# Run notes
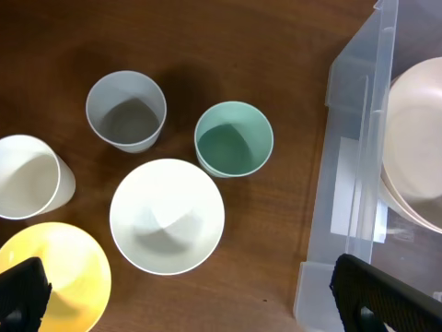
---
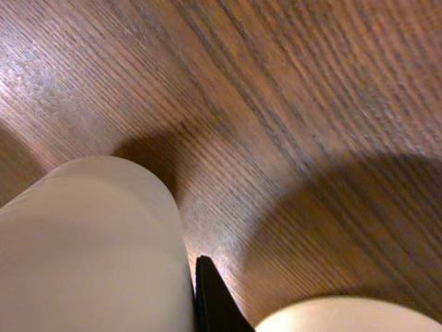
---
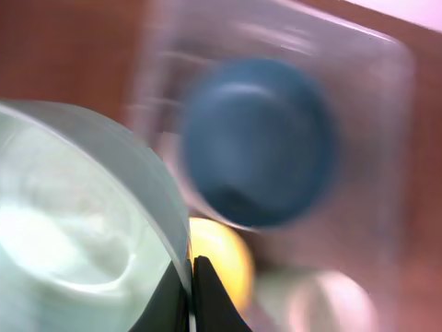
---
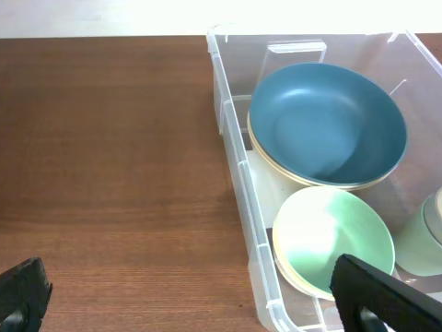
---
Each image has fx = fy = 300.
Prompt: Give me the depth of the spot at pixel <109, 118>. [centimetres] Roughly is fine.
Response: Around 48 cm.

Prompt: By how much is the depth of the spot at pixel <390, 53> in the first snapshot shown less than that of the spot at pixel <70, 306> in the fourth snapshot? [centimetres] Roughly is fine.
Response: 4 cm.

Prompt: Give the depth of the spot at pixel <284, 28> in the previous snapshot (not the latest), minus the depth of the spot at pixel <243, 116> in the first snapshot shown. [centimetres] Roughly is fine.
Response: 16 cm.

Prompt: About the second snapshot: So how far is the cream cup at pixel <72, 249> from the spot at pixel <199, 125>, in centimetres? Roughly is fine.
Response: Around 6 cm.

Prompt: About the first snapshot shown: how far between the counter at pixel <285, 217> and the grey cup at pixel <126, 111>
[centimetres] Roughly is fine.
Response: Around 23 cm.

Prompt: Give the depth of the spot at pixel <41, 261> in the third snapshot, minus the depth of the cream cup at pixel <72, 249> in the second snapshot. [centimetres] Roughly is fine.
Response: 7 cm.

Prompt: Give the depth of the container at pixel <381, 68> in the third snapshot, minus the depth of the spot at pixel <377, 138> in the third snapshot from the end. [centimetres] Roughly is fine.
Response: 43 cm.

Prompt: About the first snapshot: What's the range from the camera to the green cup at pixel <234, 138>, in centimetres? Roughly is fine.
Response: Around 38 cm.

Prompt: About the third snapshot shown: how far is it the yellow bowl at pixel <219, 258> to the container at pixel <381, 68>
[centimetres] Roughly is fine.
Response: Around 43 cm.

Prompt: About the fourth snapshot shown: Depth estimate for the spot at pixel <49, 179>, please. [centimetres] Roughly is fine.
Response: Around 41 cm.

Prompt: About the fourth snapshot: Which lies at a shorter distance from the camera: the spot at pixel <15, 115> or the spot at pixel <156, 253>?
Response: The spot at pixel <156, 253>.

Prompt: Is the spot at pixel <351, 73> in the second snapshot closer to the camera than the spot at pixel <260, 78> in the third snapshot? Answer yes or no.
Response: Yes.

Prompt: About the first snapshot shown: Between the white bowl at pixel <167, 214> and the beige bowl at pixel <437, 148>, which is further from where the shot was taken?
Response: The beige bowl.

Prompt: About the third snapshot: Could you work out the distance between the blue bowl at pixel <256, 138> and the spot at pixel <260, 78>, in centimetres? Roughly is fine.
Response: Around 8 cm.

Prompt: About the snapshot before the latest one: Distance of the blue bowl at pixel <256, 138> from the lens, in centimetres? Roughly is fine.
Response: Around 40 cm.

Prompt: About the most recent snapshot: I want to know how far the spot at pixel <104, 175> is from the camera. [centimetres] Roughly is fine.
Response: Around 42 cm.

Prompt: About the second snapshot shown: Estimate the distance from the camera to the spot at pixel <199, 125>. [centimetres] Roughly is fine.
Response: Around 11 cm.

